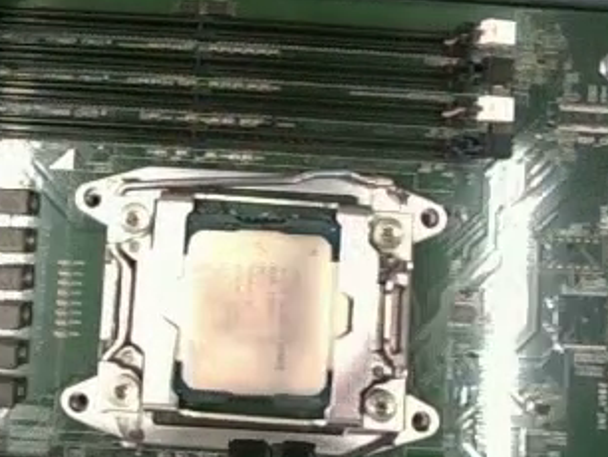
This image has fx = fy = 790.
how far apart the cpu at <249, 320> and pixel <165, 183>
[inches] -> 1.7
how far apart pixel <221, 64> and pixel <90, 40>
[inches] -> 1.5
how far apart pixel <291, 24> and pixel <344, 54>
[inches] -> 0.7
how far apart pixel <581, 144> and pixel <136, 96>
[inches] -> 5.0
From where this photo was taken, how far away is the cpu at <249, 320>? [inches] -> 8.3
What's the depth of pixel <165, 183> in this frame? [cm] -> 21.2
